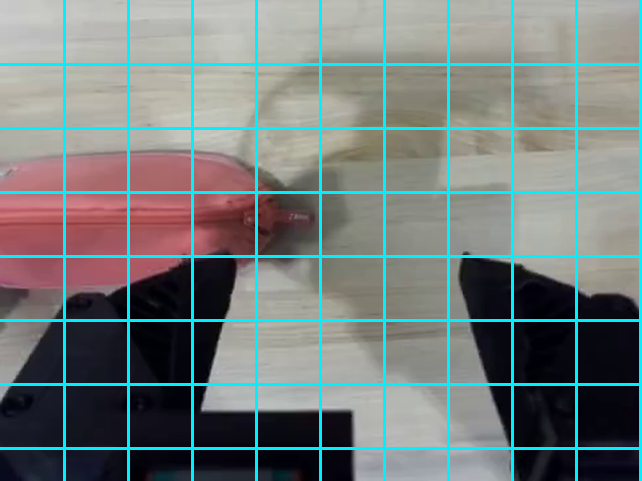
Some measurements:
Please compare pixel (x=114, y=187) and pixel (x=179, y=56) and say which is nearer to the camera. pixel (x=114, y=187)
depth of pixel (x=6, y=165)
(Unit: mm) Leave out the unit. 353
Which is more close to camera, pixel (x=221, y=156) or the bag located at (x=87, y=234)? bag located at (x=87, y=234)
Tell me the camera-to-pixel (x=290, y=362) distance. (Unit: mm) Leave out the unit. 377
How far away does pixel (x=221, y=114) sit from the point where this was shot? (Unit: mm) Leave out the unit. 344
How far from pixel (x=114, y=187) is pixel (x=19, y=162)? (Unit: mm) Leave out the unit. 117
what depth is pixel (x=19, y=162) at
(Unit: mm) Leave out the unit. 352
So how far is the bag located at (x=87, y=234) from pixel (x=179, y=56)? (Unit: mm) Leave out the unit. 138
